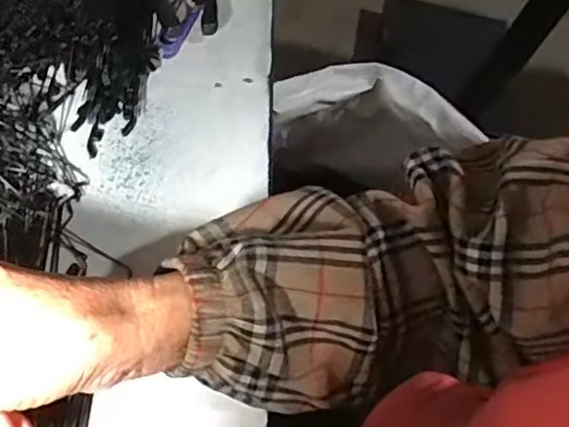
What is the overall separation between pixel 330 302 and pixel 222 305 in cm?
5.1

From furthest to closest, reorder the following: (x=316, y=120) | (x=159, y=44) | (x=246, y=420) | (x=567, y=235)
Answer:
(x=316, y=120) > (x=159, y=44) > (x=246, y=420) > (x=567, y=235)

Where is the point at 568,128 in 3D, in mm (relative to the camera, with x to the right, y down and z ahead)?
(824, -262, 2028)

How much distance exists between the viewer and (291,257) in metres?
0.28

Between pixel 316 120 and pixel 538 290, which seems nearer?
pixel 538 290

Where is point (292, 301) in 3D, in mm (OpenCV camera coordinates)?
(2, 40, 287)

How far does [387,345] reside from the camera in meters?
0.33

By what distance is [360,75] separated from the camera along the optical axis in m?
0.89

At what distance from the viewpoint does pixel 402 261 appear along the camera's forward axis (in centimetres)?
33.0

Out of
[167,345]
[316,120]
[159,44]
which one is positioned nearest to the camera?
[167,345]

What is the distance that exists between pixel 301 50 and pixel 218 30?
3.956 ft

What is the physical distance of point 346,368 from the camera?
30.9cm

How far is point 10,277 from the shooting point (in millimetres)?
245

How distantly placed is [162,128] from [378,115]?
58.3 centimetres

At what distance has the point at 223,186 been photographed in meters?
0.41

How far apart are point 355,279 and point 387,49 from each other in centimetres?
128.8

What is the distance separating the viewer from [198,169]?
1.341 ft

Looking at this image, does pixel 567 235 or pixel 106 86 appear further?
pixel 106 86

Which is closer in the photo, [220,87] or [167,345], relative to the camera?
[167,345]

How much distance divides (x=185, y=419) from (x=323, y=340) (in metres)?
0.09

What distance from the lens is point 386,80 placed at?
35.19 inches

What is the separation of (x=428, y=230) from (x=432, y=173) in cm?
4.2

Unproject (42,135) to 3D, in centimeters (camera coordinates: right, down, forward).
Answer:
(-16.5, -5.4, 38.9)
